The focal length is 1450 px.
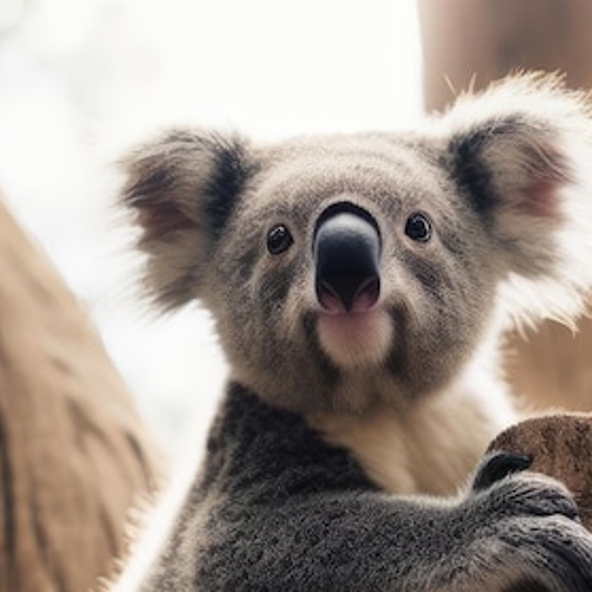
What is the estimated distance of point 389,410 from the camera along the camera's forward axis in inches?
107

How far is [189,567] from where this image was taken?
8.27ft

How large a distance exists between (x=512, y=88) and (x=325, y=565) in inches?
51.6

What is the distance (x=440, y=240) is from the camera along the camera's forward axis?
274cm

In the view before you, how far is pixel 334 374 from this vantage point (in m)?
2.61

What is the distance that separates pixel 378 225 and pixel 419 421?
444 millimetres

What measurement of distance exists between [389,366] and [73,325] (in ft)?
5.22

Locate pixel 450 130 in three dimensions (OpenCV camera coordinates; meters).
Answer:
(0.32, -0.35, 3.04)

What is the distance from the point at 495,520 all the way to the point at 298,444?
0.60 m

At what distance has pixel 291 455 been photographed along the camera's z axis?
2613 millimetres

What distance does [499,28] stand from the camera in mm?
4317

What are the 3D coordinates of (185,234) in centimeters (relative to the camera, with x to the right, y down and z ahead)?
(-23, -13, 306)

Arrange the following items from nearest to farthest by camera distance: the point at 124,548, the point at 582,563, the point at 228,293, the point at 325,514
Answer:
the point at 582,563 < the point at 325,514 < the point at 228,293 < the point at 124,548

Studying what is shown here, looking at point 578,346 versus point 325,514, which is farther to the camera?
point 578,346

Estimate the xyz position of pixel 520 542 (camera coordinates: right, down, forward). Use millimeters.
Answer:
(320, 351, 2035)

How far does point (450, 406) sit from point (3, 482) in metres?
1.35

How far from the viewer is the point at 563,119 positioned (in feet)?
9.81

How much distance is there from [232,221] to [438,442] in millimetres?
603

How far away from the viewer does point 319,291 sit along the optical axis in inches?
96.9

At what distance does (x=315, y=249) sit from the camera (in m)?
2.45

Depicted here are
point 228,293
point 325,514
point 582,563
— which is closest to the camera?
point 582,563

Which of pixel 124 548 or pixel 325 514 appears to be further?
pixel 124 548

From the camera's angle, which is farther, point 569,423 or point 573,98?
point 573,98
